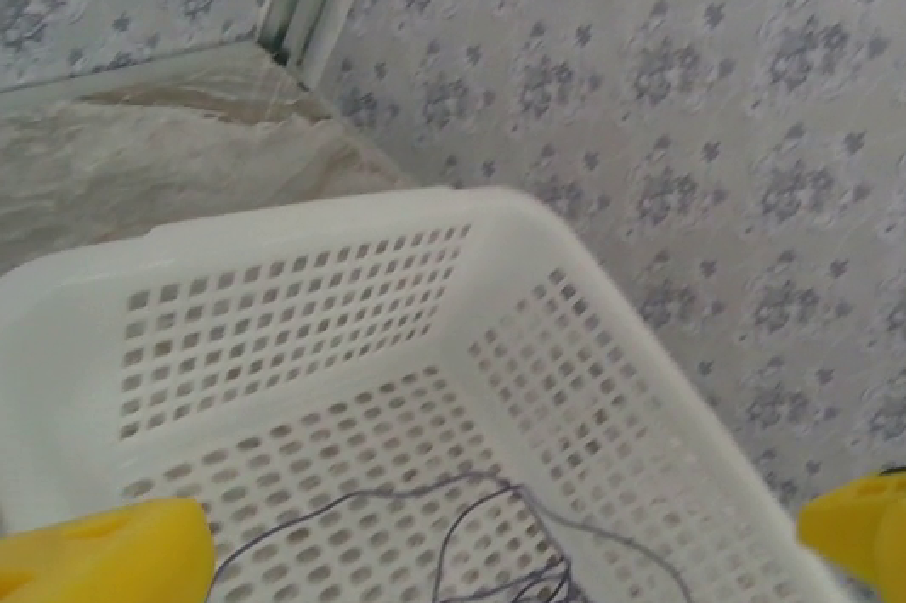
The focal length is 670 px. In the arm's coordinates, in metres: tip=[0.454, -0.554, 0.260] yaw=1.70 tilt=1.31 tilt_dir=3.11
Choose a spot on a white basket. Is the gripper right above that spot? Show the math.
White basket: at (276, 360)
Where the gripper would land: below the picture
Offset right in the picture ~ -0.030 m
Offset up in the picture ~ 0.151 m
Picture right, in the arm's axes = (cos(yaw), sin(yaw)) = (cos(1.70), sin(1.70)) = (-0.129, 0.992)
Picture up, in the arm's axes = (-sin(yaw), cos(yaw)) = (-0.992, -0.129)
Move = offset right * picture right + offset up * picture up = -0.030 * (-0.129, 0.992) + 0.151 * (-0.992, -0.129) = (-0.146, -0.049) m
Goal = tip + move = (0.454, -0.554) + (-0.146, -0.049) = (0.308, -0.603) m
Length of the move = sqrt((-0.146)**2 + (-0.049)**2) = 0.154 m
Lined up (within 0.02 m)? 0.154 >= 0.02, so no
